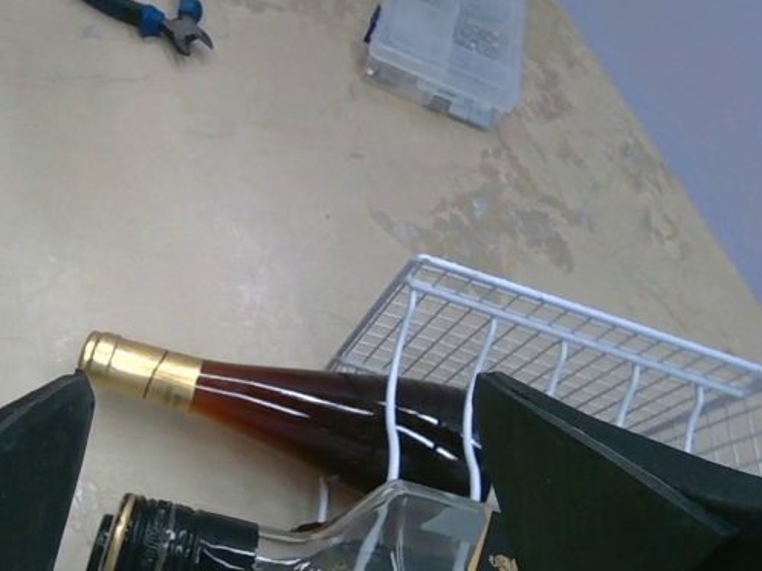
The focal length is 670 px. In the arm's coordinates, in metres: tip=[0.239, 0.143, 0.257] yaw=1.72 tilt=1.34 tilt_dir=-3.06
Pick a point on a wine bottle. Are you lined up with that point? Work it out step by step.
Wine bottle: at (417, 536)
Spot straight below the gripper: (155, 554)
Offset right in the picture ≈ 0.068 m
Offset up in the picture ≈ -0.015 m (as if seen from straight overhead; perspective puts the point's pixel above the landing spot)
Picture right, in the arm's axes = (cos(yaw), sin(yaw)) = (cos(1.72), sin(1.72)) = (-0.149, 0.989)
Picture up, in the arm's axes = (-sin(yaw), cos(yaw)) = (-0.989, -0.149)
Move = offset right × picture right + offset up × picture up = 0.068 × (-0.149, 0.989) + (-0.015) × (-0.989, -0.149) = (0.005, 0.069) m
Target = tip + move = (0.239, 0.143) + (0.005, 0.069) = (0.244, 0.212) m
Distance to move = √(0.005² + 0.069²) = 0.069 m
Lined up (within 0.02 m)? 0.069 ≥ 0.02, so no
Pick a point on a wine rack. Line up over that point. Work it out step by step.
Wine rack: at (701, 411)
Spot straight below the gripper: (155, 554)
Offset right in the picture ≈ 0.282 m
Offset up in the picture ≈ 0.065 m
Picture right, in the arm's axes = (cos(yaw), sin(yaw)) = (cos(1.72), sin(1.72)) = (-0.149, 0.989)
Picture up, in the arm's axes = (-sin(yaw), cos(yaw)) = (-0.989, -0.149)
Move = offset right × picture right + offset up × picture up = 0.282 × (-0.149, 0.989) + 0.065 × (-0.989, -0.149) = (-0.106, 0.269) m
Target = tip + move = (0.239, 0.143) + (-0.106, 0.269) = (0.133, 0.412) m
Distance to move = √((-0.106)² + 0.269²) = 0.289 m
Lined up already (within 0.02 m)? 0.289 ≥ 0.02, so no
